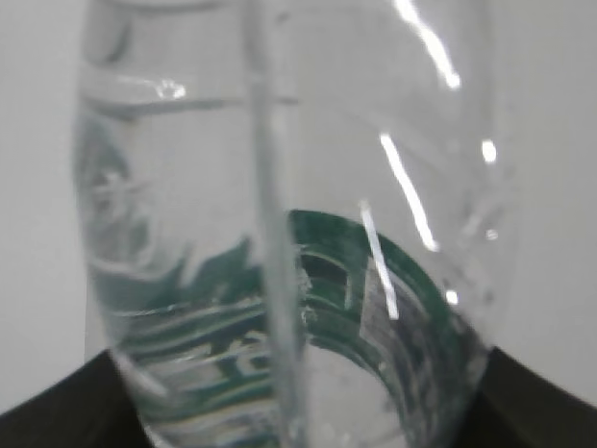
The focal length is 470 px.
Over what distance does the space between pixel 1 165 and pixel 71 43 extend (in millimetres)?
148

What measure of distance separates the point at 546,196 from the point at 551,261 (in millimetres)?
47

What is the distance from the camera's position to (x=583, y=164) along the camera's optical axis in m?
0.340

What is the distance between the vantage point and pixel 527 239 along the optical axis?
347mm

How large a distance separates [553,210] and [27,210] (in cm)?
38.1

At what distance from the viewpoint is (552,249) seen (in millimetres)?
343

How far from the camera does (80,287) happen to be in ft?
1.352

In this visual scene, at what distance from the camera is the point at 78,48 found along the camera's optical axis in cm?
40.9

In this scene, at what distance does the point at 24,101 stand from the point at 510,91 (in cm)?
36.2

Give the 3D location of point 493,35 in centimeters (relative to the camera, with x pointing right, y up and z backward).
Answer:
(15.1, 14.6, -36.2)

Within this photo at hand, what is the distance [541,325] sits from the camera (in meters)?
0.341

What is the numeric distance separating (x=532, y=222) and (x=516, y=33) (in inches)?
5.66

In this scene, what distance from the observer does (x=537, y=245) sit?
34.5cm

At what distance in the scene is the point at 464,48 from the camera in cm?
36.5

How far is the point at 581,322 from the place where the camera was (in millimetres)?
336

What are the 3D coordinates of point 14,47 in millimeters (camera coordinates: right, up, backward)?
(-204, 127, -339)

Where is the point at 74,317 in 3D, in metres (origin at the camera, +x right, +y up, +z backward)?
(-0.188, -0.078, -0.403)

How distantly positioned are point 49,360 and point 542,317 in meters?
0.364

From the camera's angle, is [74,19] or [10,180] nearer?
[10,180]
